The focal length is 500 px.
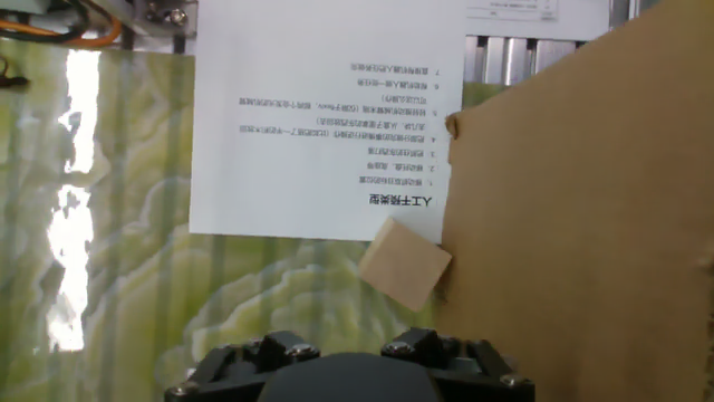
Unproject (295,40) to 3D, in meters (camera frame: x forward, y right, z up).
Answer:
(0.395, -0.051, 0.122)

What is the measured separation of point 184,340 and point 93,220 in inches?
4.59

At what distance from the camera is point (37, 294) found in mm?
392

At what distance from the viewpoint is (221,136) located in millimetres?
394

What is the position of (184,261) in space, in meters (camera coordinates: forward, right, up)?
(0.396, -0.138, -0.051)

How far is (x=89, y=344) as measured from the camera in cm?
39.5

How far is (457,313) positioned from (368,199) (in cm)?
11.6

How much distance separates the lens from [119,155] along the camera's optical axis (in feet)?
1.286

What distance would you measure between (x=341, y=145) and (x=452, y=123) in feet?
0.288

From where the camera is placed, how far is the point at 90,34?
0.389 m

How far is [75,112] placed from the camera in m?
0.390

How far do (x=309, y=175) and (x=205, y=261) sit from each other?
0.347ft

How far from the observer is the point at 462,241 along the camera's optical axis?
343 millimetres

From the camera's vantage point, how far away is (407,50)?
399mm

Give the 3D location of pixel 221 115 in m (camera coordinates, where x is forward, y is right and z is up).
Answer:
(0.394, -0.108, 0.063)

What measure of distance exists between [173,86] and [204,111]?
1.19 inches

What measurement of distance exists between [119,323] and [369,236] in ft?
0.678

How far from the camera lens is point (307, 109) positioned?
1.301 feet
